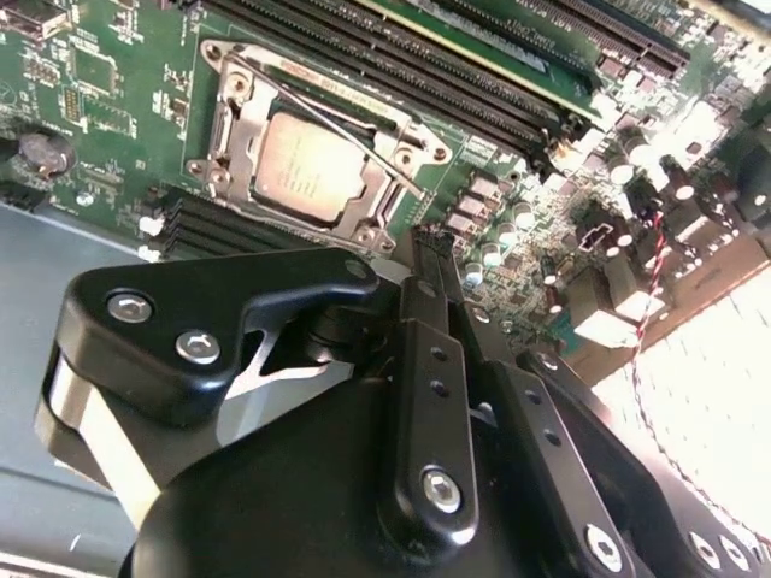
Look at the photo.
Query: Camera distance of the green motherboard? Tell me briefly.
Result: It's about 17.4 centimetres away.
